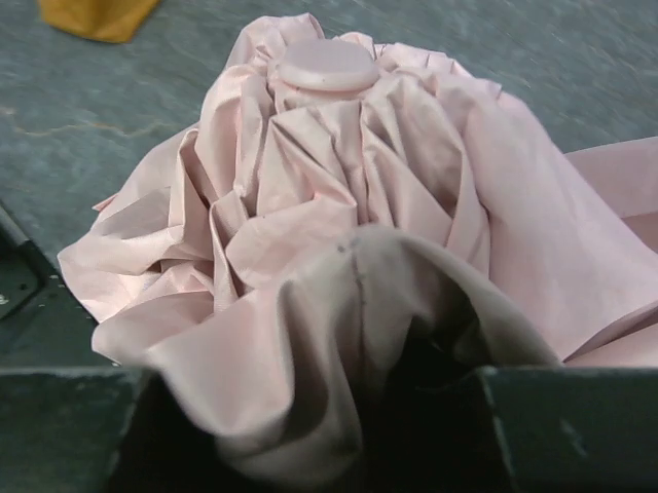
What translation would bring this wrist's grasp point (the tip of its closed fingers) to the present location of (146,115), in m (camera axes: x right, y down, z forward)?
(-0.188, -0.157, 0.272)

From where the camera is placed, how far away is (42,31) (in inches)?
17.58

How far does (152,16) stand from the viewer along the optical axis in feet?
1.47

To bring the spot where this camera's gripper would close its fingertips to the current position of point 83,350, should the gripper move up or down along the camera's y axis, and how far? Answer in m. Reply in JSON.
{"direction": "down", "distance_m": 0.077}

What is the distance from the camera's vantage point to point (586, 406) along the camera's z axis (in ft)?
0.11

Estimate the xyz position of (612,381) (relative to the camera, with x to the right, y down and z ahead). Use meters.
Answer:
(0.024, 0.011, 0.034)

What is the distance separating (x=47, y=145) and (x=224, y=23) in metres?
0.23

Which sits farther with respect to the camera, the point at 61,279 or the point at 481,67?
the point at 481,67

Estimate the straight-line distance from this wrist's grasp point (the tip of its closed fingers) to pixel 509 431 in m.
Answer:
0.12

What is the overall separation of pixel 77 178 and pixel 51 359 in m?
0.18

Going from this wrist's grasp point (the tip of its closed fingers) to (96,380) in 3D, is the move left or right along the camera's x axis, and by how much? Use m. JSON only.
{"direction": "left", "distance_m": 0.017}

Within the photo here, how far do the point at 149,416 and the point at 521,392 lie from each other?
0.03 m

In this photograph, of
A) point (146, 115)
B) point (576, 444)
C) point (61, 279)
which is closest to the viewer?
point (576, 444)

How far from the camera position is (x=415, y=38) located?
17.16 inches

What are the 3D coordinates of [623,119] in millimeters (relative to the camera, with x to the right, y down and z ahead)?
(305, -132, 411)

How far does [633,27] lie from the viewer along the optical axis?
434 mm

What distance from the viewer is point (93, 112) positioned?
42.3cm

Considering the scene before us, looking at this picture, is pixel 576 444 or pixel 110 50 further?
pixel 110 50

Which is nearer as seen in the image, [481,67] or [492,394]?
[492,394]

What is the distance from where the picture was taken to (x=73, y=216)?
399mm

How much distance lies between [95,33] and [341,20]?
0.27 m

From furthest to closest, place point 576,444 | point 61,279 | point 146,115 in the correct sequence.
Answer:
point 146,115, point 61,279, point 576,444

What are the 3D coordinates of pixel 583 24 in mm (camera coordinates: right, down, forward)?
(280, -245, 436)

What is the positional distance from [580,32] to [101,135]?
525mm

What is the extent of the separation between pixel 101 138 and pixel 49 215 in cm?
9.4

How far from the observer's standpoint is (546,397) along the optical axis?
33mm

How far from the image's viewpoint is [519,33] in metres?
0.43
